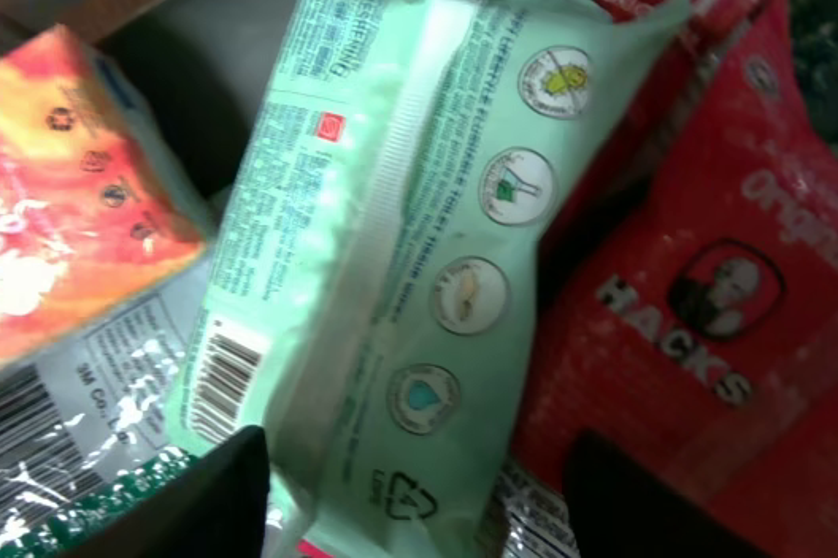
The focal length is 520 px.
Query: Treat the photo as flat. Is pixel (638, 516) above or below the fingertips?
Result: below
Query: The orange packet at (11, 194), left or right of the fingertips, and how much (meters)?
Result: left: 0.075 m
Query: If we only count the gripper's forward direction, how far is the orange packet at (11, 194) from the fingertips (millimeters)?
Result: 23 mm
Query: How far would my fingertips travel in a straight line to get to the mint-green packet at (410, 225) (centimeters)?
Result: 4.2 cm
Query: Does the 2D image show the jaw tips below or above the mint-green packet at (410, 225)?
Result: below
